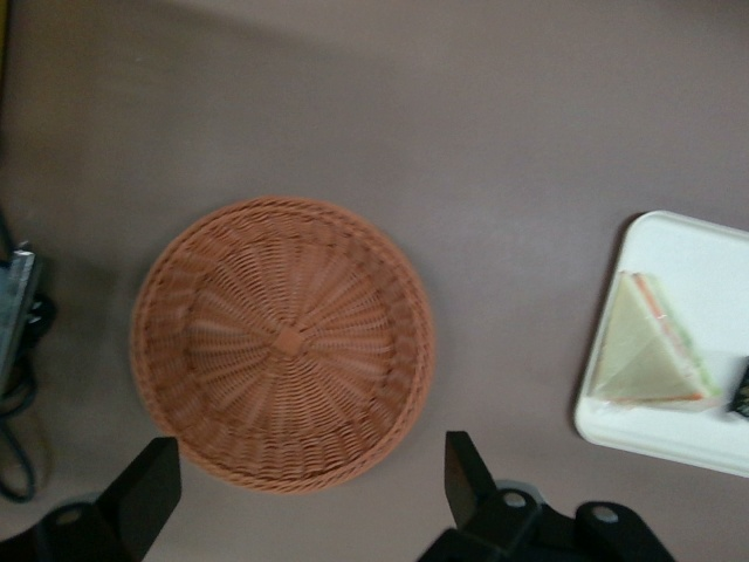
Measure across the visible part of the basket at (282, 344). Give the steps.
Real size ≈ 29.3 cm
Edge pixels: (177, 237), (390, 450)
Size in the image = √((390 − 177)² + (450 − 237)²) = 301 px
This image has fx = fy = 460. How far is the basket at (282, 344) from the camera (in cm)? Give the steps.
Distance = focal length × real size / size in the image = 460 × 29.3 / 301 = 44.8 cm
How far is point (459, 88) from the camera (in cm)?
47.6
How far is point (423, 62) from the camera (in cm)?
47.2
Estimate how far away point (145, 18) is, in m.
0.46
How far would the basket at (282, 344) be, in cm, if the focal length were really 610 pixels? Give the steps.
Distance = focal length × real size / size in the image = 610 × 29.3 / 301 = 59.4 cm
